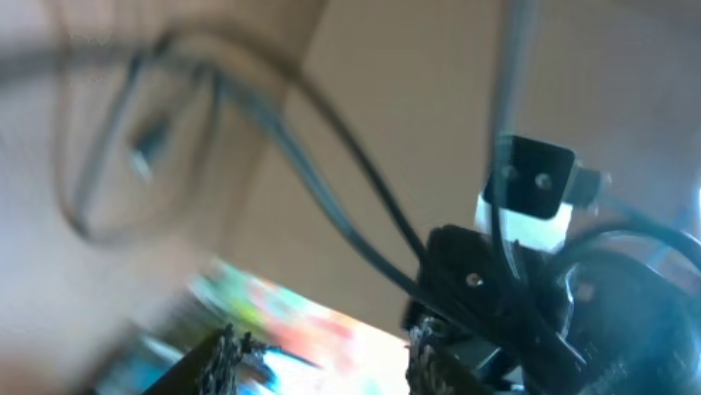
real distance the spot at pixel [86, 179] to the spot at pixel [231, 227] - 63.2 centimetres
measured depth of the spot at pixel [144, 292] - 56.2 centimetres
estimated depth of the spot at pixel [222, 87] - 49.9 centimetres
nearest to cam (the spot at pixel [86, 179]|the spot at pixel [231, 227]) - the spot at pixel [86, 179]
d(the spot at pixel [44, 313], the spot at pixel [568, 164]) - 37.6 centimetres
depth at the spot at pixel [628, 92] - 87.0 centimetres
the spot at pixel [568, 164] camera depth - 25.6 centimetres
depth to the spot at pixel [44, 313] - 33.6 centimetres
